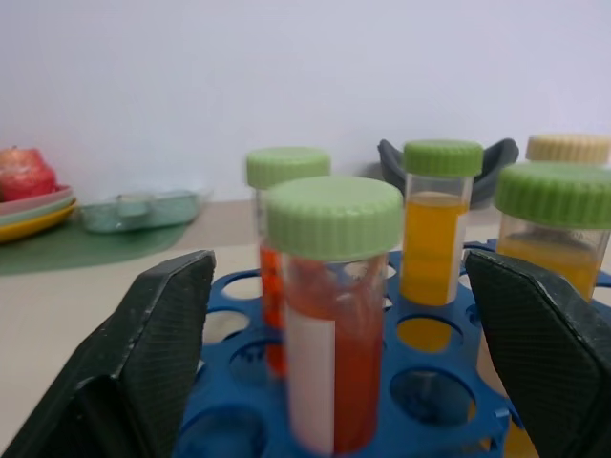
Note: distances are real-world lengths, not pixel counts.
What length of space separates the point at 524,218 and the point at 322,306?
63mm

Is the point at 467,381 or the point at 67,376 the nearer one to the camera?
the point at 67,376

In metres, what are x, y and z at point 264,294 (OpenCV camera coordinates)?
(-0.018, 0.028, 0.163)

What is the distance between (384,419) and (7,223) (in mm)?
449

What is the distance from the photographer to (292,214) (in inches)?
3.36

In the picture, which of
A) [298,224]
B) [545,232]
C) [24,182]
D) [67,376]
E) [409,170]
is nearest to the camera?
[67,376]

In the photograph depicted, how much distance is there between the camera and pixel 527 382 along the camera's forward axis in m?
0.07

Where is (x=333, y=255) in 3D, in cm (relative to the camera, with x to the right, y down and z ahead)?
(0.6, 0.6, 8.5)

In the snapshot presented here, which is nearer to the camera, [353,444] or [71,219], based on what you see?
[353,444]

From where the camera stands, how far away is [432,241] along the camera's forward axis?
0.552 ft

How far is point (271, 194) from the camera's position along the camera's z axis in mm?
93

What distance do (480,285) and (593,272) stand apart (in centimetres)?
4.3

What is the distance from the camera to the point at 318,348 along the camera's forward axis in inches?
3.77

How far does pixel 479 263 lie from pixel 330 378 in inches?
1.88

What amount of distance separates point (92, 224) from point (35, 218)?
5.7 cm

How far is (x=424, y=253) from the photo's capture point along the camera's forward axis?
0.17 meters

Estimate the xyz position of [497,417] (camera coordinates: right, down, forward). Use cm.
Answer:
(5.7, 5.6, 11.2)

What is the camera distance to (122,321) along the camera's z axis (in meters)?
0.06

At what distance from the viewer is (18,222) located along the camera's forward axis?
40.6 centimetres

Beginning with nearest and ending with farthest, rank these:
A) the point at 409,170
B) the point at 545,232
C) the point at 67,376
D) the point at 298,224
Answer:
the point at 67,376, the point at 298,224, the point at 545,232, the point at 409,170

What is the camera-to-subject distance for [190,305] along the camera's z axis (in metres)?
0.08

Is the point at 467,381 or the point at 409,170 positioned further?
the point at 409,170

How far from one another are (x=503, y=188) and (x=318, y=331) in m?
0.07
